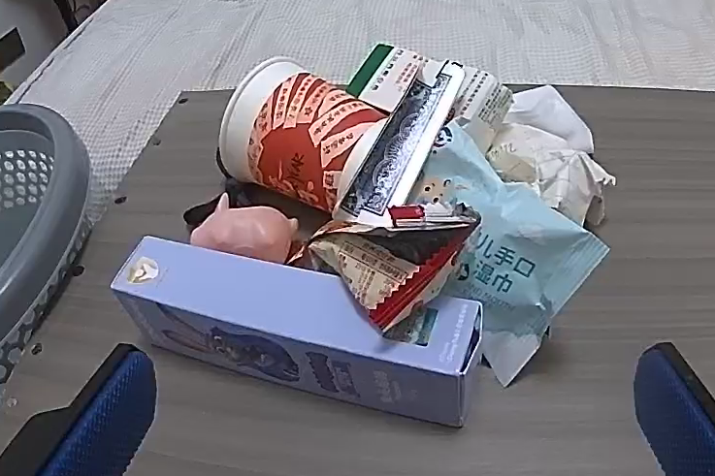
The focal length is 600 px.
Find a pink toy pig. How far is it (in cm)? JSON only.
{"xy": [248, 232], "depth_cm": 27.0}
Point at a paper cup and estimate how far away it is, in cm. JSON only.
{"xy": [292, 131], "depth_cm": 27.7}
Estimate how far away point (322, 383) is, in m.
0.224
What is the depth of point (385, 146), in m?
0.256
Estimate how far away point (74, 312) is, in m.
0.278
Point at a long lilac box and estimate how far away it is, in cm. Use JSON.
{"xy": [281, 324], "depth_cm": 21.0}
